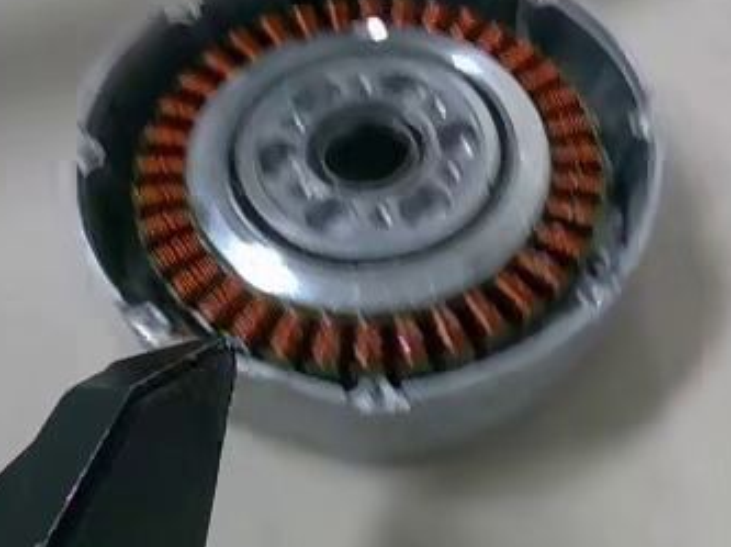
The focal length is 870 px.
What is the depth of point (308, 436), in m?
0.14
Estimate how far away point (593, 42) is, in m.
0.15
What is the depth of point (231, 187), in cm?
14.3
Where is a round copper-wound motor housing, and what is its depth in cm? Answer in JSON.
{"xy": [411, 282], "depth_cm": 13.4}
